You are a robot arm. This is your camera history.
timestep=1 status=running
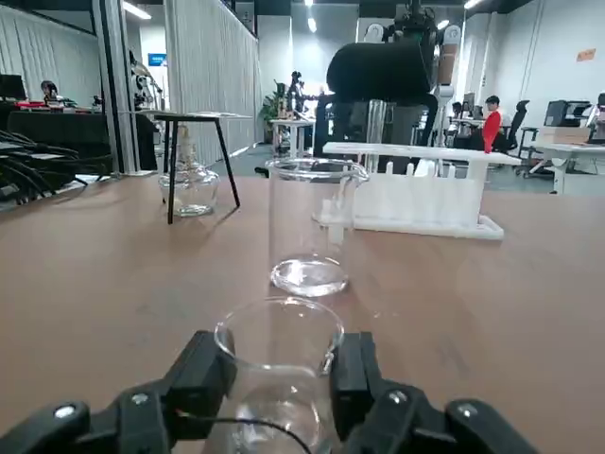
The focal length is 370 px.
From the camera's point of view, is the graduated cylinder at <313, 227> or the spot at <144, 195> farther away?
the spot at <144, 195>
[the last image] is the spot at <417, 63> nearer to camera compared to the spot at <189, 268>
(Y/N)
N
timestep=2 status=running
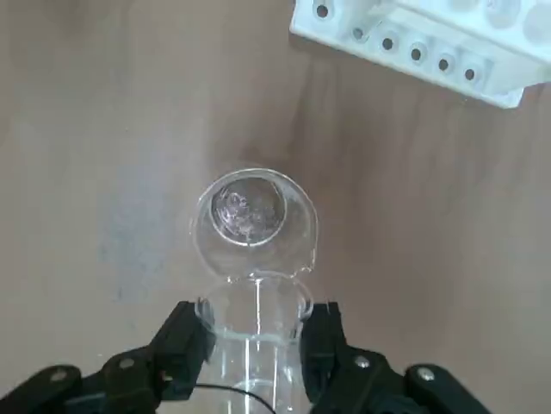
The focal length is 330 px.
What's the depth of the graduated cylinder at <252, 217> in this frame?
around 11.7 inches
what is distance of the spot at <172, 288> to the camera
around 11.9 inches
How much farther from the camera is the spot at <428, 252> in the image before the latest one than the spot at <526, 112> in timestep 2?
2.8 inches
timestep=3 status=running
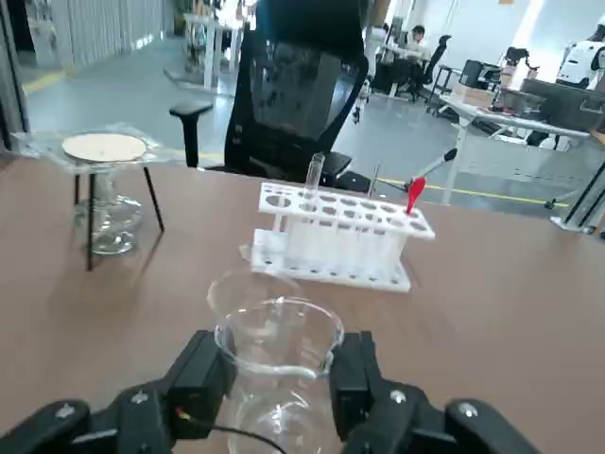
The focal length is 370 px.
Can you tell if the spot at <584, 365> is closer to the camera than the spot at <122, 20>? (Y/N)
Y
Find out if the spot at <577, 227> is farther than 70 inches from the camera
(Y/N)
N
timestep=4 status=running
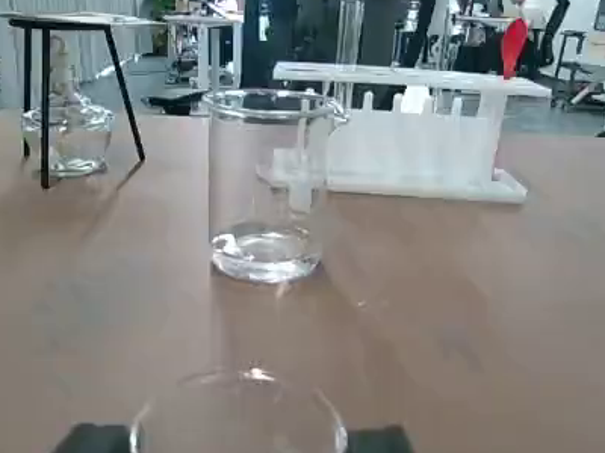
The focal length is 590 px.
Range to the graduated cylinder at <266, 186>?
around 12.6 inches
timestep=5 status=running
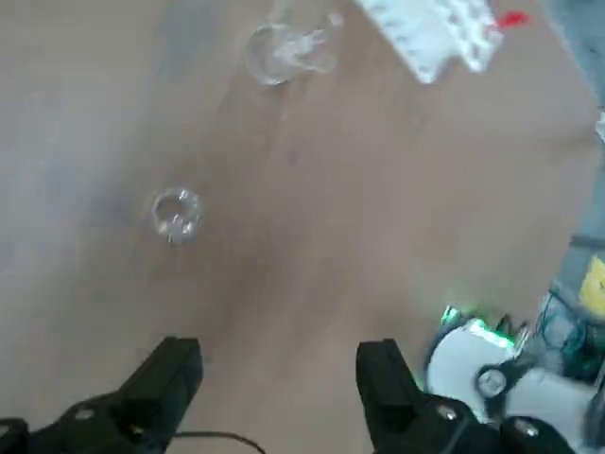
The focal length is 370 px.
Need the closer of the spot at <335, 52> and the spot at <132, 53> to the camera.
the spot at <132, 53>
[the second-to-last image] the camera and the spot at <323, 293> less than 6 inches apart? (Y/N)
N
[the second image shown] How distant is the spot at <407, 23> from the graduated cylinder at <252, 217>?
around 8.2 inches
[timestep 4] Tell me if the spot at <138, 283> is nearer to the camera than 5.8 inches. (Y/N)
N
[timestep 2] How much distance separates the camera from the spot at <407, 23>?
around 10.7 inches
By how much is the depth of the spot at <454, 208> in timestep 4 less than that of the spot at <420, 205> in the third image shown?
11.4 inches
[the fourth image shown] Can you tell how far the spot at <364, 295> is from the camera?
around 13.1 inches
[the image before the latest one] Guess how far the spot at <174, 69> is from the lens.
around 224.9 inches
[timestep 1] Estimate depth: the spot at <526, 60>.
around 219.9 inches
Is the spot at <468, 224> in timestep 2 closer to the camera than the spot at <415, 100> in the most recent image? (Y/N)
Y
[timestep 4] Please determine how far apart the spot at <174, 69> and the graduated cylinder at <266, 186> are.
around 225.5 inches
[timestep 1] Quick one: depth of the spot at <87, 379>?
around 7.6 inches
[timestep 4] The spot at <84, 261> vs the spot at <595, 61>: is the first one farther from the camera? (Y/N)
N
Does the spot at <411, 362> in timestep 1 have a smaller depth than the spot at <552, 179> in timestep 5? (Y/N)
Y
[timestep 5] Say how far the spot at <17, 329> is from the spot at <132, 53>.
around 12.1 inches
